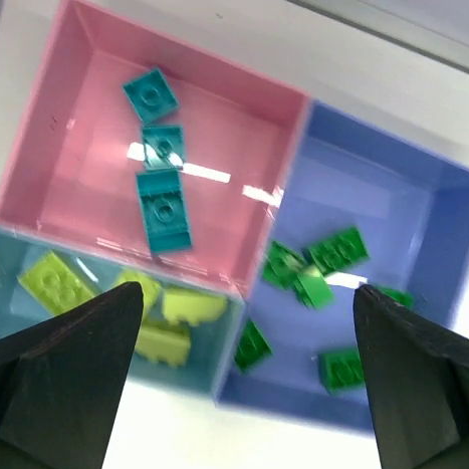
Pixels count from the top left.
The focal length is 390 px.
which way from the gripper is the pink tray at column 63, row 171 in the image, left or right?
left
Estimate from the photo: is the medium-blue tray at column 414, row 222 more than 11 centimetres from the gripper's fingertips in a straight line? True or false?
true
